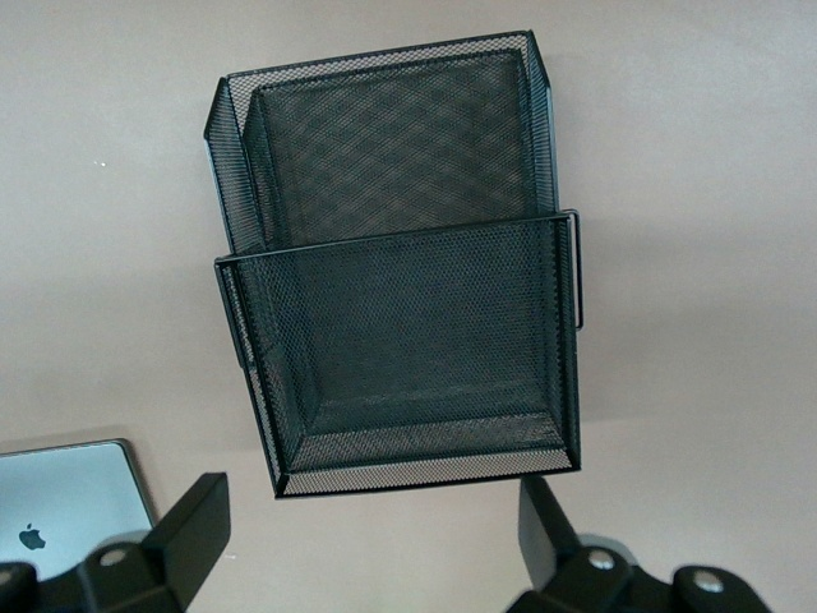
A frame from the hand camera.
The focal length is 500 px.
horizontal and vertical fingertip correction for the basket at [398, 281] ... Right by 0 cm, up by 5 cm.
